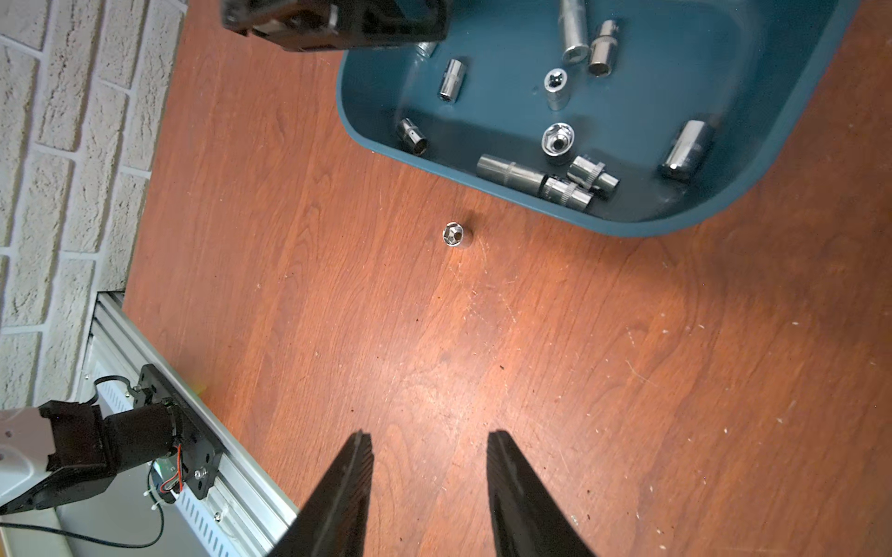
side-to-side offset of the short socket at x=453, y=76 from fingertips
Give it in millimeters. 13 millimeters to the right
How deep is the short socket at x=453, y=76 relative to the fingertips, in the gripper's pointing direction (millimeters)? around 217 millimeters
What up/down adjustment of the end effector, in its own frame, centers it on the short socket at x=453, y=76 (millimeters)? 108 millimeters up
